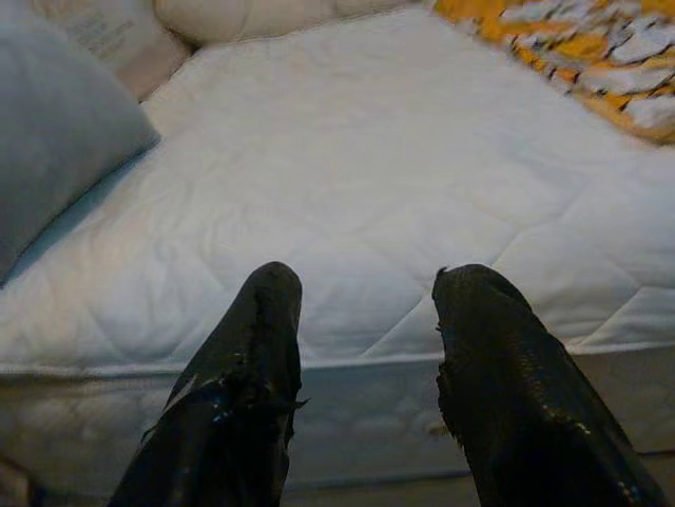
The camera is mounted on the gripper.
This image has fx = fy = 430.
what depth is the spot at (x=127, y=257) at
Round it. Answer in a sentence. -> The camera is 44 cm from the spot at (x=127, y=257).
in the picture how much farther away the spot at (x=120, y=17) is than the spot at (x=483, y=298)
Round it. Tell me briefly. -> Estimated 89 cm.
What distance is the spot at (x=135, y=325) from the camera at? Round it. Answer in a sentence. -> It's 40 cm away.
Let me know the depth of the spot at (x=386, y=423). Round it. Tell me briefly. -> Roughly 45 cm from the viewpoint.
